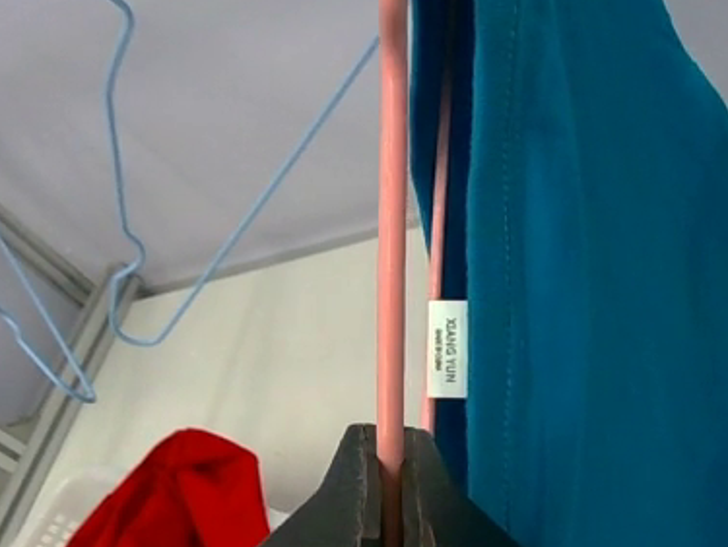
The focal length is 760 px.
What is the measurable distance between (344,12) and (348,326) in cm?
30.8

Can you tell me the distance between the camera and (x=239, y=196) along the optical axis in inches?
36.36

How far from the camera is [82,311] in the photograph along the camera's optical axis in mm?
1113

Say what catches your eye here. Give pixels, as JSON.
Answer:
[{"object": "shirt", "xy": [608, 262]}]

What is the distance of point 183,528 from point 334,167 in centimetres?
43.7

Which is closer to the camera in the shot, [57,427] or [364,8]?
[364,8]

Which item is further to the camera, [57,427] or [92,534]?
[57,427]

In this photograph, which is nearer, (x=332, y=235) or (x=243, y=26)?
(x=243, y=26)

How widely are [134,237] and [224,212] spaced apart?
149 mm

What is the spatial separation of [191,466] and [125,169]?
46.1 centimetres

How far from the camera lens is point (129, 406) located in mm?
916

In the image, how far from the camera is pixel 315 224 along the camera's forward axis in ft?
3.071

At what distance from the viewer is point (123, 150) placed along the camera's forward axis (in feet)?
2.951

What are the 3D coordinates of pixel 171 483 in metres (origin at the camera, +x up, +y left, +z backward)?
(-0.163, 0.149, -0.582)

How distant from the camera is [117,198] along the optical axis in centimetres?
96.8

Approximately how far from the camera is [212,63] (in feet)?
2.564

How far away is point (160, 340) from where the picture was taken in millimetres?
965

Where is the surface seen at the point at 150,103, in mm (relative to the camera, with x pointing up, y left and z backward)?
(178, 226, -837)
